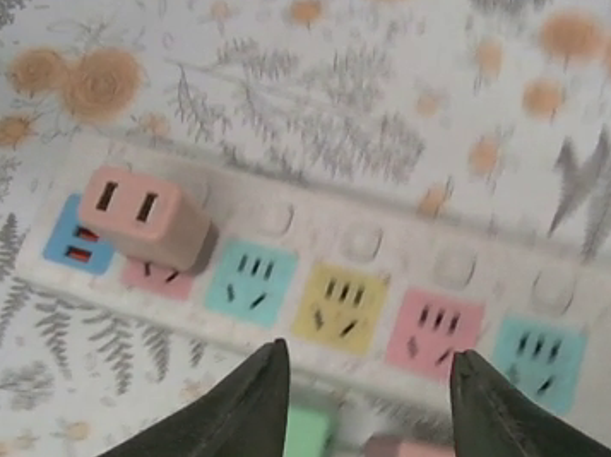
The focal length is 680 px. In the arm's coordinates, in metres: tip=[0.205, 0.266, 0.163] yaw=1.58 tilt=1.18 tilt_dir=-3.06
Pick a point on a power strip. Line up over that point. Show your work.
Power strip: pixel (356, 279)
Where the gripper would land: (428, 424)
Error right in the image ≈ -0.026 m
Error up in the image ≈ 0.059 m
Image right, in the arm's axes = (cos(yaw), sin(yaw)) = (cos(1.58), sin(1.58)) = (-0.009, 1.000)
Image up, in the arm's axes = (-sin(yaw), cos(yaw)) = (-1.000, -0.009)
Move = error right × image right + error up × image up = -0.026 × (-0.009, 1.000) + 0.059 × (-1.000, -0.009) = (-0.059, -0.027) m
Target = tip + move = (0.205, 0.266) + (-0.059, -0.027) = (0.146, 0.239) m
Length of the move = √((-0.059)² + (-0.027)²) = 0.065 m
Already lined up (within 0.02 m)? 0.065 ≥ 0.02, so no
